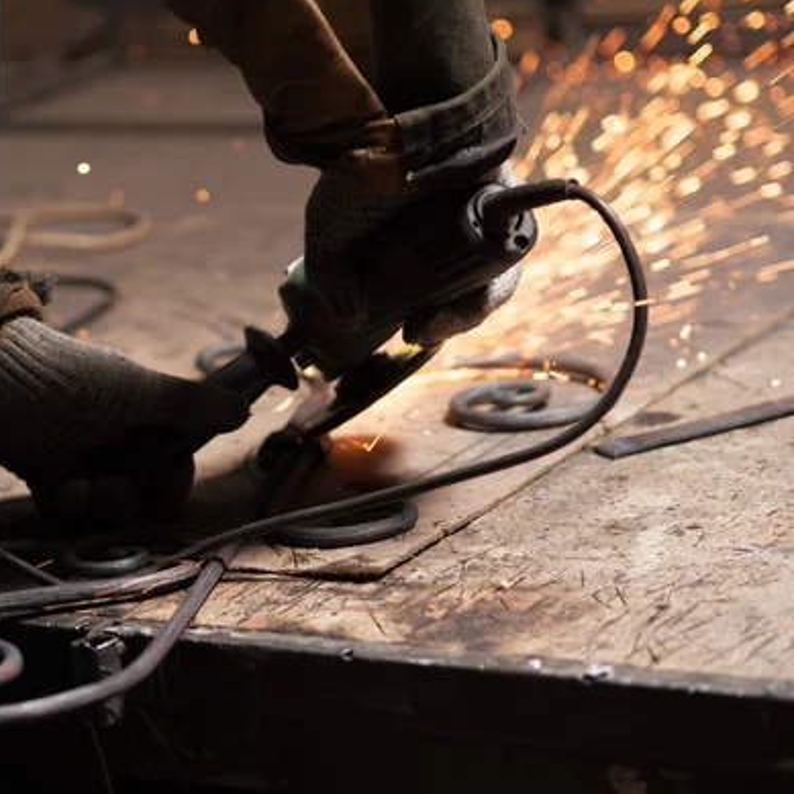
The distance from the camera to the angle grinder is 191 centimetres.
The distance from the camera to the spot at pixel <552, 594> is 180 centimetres.
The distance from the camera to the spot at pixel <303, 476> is 208 centimetres.
